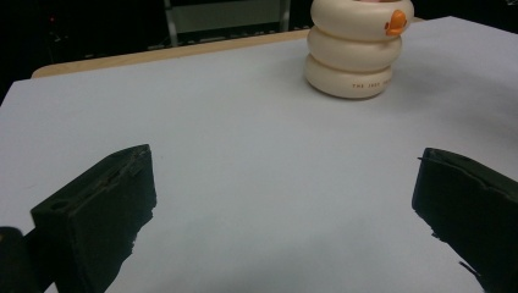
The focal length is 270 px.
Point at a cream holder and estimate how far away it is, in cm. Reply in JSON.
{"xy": [353, 37], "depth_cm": 25.7}
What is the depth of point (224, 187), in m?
0.202
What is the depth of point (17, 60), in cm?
107.8
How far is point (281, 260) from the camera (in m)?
0.160
